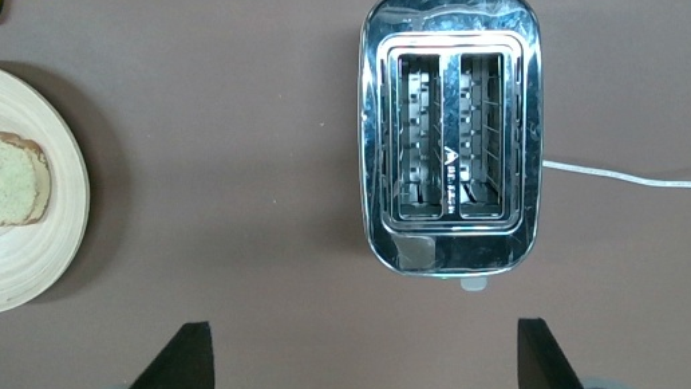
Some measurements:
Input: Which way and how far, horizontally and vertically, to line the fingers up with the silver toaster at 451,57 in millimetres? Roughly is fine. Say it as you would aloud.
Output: right by fifty-six millimetres, up by ninety-seven millimetres
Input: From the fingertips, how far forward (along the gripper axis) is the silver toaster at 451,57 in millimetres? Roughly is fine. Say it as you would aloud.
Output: two hundred seventy-four millimetres
